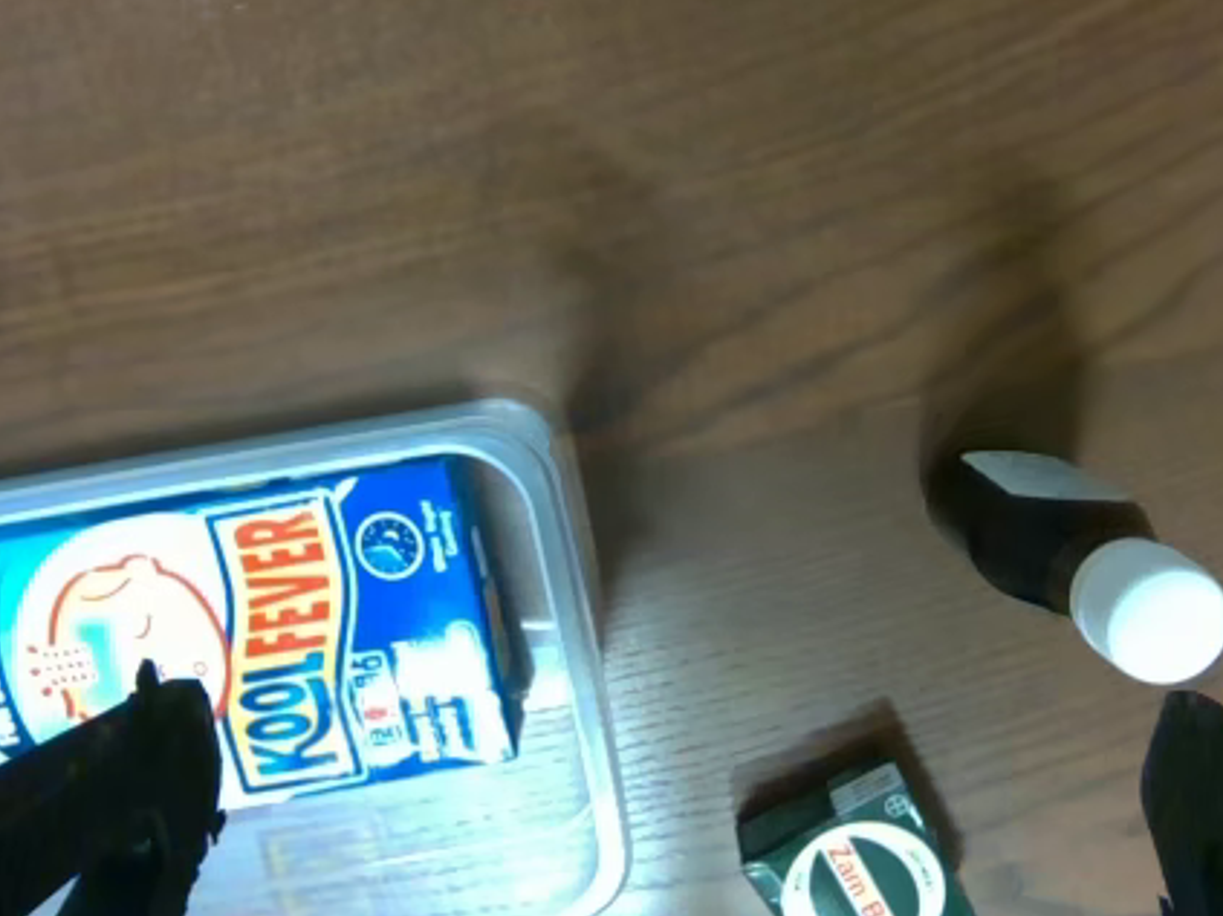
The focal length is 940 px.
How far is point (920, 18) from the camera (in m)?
0.291
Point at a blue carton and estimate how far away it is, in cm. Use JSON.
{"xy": [293, 590], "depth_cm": 28.8}
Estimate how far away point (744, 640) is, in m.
0.329
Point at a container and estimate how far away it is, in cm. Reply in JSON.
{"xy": [466, 853], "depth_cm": 34.2}
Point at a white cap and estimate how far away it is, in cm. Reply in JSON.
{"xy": [1146, 608], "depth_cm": 21.0}
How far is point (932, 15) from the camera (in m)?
0.291
